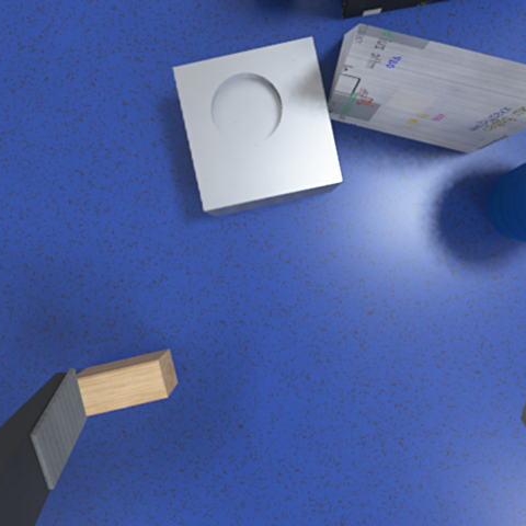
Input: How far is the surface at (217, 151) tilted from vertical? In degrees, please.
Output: About 90 degrees
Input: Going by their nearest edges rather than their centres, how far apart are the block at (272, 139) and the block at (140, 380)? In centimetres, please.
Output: About 9.4 centimeters
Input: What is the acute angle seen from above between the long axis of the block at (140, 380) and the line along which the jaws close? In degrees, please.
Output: About 13 degrees
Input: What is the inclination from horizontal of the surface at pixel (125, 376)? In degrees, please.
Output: About 1 degree
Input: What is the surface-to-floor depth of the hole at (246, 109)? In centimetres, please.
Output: About 0.8 centimeters
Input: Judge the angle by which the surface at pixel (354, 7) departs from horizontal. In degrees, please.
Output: About 90 degrees
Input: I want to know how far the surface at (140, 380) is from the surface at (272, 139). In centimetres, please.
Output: About 16.2 centimeters
